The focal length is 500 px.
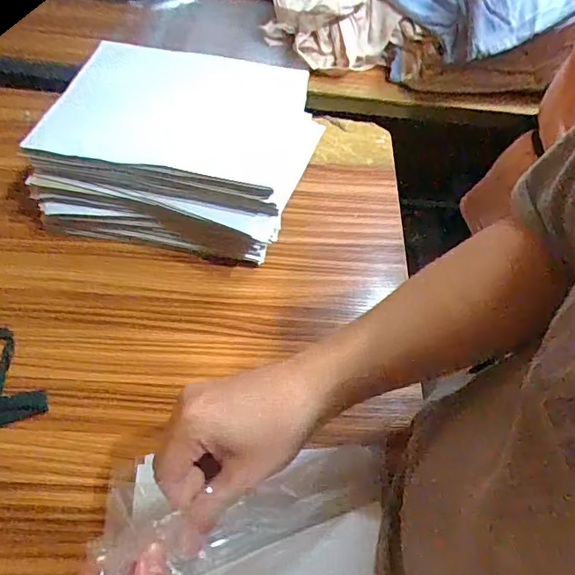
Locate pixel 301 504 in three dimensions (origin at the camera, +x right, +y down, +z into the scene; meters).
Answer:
(0.010, 0.157, 0.363)

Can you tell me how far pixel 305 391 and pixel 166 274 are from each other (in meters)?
0.279

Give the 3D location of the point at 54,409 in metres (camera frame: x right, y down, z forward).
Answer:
(-0.217, 0.113, 0.466)

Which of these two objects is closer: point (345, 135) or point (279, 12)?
point (345, 135)

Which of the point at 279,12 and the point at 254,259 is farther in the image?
the point at 279,12

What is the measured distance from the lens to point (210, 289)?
553mm

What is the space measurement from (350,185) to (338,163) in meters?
0.041

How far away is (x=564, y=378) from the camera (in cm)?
24.9

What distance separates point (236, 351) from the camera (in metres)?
0.517

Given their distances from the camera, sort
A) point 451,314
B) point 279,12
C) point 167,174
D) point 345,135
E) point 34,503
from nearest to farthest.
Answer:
point 451,314
point 34,503
point 167,174
point 345,135
point 279,12

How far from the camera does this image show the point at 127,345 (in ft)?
1.670

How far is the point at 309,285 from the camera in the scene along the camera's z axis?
1.872ft

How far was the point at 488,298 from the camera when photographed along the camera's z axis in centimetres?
36.1

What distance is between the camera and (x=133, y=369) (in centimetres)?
49.5

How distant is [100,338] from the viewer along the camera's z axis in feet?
1.675

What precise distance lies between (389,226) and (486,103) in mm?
326

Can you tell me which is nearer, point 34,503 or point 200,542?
point 200,542

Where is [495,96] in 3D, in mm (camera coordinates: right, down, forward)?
(328, -302, 793)

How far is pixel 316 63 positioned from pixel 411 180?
255 mm

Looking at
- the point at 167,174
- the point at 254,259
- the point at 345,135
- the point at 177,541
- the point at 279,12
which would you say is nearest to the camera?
the point at 177,541

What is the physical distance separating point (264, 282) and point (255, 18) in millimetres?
478

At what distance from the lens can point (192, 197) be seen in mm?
507

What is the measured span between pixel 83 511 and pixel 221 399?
0.641 ft
